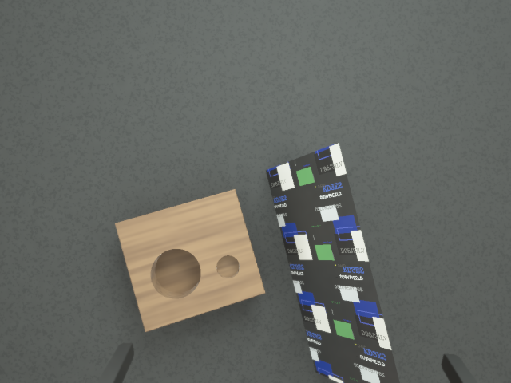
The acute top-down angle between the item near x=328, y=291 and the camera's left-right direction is 76 deg.
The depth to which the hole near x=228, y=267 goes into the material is 0.5cm.
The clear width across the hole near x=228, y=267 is 1.5cm.
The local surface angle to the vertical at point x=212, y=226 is 90 deg.
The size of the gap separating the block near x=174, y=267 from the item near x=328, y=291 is 2.5cm.
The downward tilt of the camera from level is 83 deg.
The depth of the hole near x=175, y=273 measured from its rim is 1.7cm.
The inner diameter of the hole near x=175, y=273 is 3.3cm.
